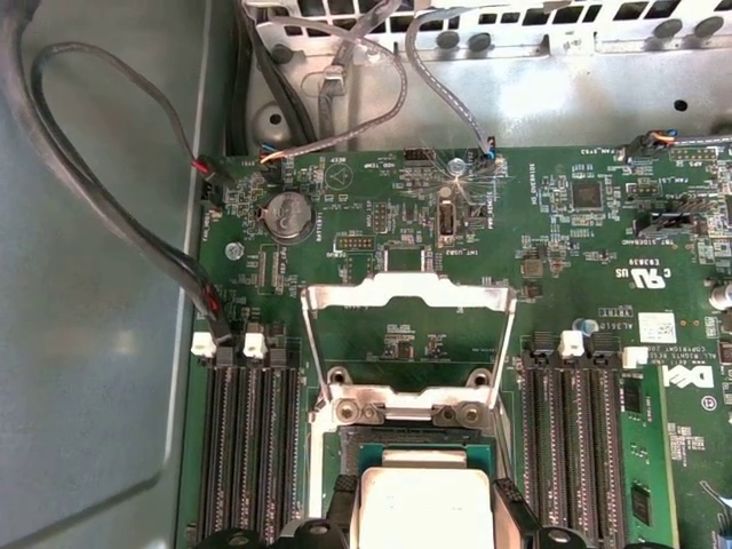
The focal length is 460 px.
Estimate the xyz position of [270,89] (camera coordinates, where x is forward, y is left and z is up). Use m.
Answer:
(0.222, 0.047, 0.093)

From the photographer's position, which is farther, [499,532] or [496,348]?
[496,348]

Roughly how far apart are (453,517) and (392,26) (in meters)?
0.204

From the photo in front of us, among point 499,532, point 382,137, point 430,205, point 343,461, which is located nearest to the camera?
point 499,532

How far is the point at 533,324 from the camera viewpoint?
17.6 centimetres

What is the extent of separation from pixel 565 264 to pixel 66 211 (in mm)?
171

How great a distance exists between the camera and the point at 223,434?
0.179 metres

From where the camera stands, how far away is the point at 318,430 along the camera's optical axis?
0.576 ft

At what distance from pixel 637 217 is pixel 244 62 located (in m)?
0.195

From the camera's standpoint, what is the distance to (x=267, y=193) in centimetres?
19.8

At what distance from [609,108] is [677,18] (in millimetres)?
47

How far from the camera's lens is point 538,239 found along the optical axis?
18.2 cm

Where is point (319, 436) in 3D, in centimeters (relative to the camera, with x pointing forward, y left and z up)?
(17.5, 1.8, -6.1)

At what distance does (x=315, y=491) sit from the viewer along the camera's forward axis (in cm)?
17.3

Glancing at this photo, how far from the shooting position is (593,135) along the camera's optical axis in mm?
202

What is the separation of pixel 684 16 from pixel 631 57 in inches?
0.95

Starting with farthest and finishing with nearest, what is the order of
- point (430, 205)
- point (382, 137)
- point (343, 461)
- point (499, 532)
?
point (382, 137)
point (430, 205)
point (343, 461)
point (499, 532)

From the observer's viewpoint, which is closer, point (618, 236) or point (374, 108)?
point (618, 236)

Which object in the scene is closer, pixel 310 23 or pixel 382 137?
pixel 310 23

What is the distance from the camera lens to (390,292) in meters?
0.178

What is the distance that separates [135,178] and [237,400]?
0.091 meters

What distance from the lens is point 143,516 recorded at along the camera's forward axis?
160 millimetres

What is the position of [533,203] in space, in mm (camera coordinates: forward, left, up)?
(184, -68, 31)
